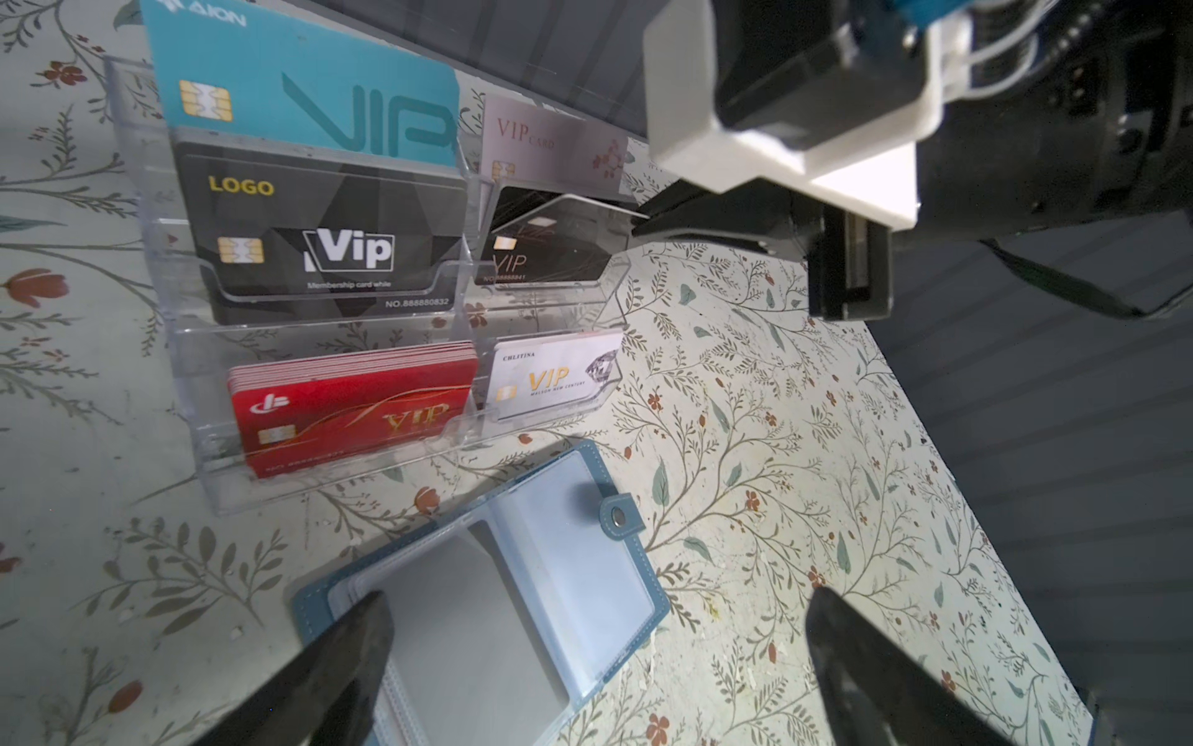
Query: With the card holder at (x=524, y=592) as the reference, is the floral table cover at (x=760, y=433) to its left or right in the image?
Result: Right
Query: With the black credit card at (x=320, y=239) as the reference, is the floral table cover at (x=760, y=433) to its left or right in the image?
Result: Right
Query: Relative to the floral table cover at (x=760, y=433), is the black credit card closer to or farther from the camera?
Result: Closer
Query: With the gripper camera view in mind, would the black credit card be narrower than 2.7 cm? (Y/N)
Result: N
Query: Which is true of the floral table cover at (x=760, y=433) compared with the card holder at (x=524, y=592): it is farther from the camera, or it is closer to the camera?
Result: Farther
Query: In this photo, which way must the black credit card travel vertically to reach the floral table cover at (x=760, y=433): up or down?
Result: Down
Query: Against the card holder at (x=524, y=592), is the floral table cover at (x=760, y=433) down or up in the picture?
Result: Up
